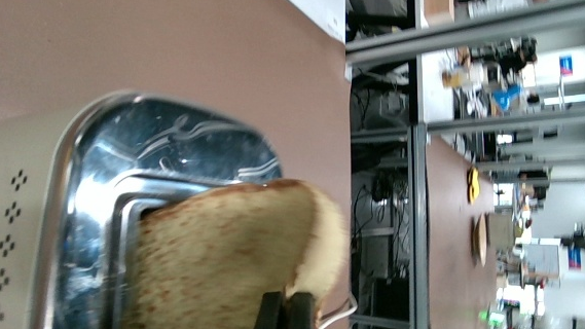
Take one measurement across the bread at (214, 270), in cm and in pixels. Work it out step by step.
Actual size ~ 9.7 cm
Opposite edges: (129, 304), (344, 221)
Size in the image = sqrt((344 - 129)**2 + (304 - 221)**2) = 230 px
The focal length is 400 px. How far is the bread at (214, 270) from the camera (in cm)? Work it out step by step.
Distance = focal length * actual size / size in the image = 400 * 9.7 / 230 = 16.9 cm
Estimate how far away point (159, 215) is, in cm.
17.5
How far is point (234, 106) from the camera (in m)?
0.490
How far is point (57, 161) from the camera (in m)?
0.144
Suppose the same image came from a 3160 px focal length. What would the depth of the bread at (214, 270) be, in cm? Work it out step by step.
Distance = focal length * actual size / size in the image = 3160 * 9.7 / 230 = 133.3 cm
